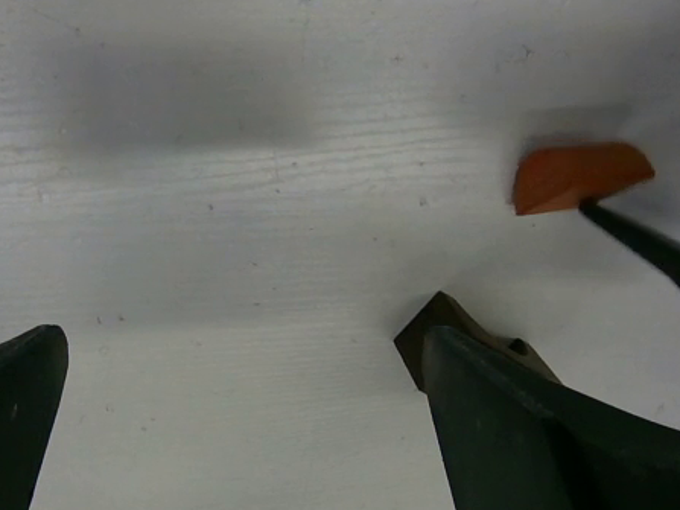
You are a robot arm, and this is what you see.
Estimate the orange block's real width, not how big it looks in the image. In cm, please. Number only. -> 2.1
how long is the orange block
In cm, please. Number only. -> 5.0
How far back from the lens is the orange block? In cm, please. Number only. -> 20.8
